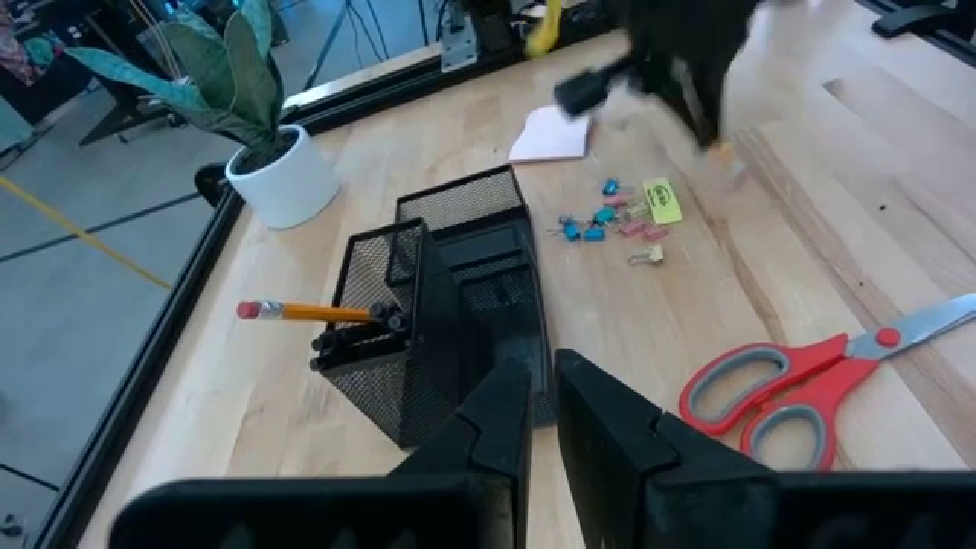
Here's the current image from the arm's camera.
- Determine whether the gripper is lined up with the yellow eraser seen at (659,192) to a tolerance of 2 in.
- No.
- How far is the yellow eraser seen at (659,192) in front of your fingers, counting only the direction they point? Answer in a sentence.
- In the gripper's forward direction, the gap from the tips to the yellow eraser seen at (659,192) measures 29.6 cm.
